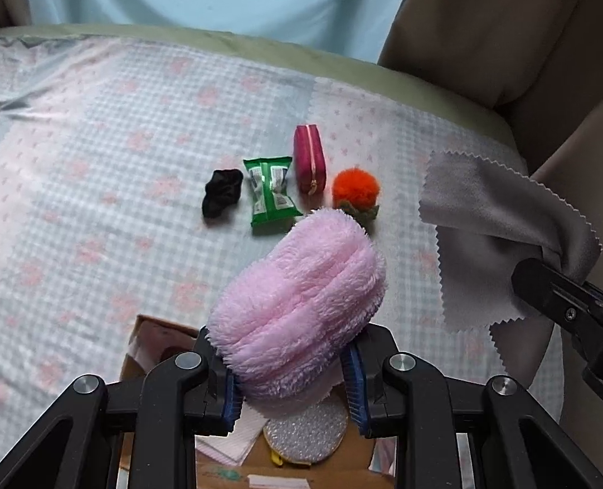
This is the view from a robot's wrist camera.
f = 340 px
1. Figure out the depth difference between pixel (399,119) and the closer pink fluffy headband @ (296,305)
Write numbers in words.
Fifty-seven centimetres.
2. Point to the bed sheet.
(45,203)
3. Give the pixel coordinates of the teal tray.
No teal tray visible.
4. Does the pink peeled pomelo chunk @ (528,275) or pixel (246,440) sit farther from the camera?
Pink peeled pomelo chunk not visible.
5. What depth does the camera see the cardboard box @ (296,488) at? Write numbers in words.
Thirty centimetres.
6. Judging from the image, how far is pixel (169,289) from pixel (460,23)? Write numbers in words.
Seventy-eight centimetres.
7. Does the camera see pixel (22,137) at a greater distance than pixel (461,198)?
Yes.
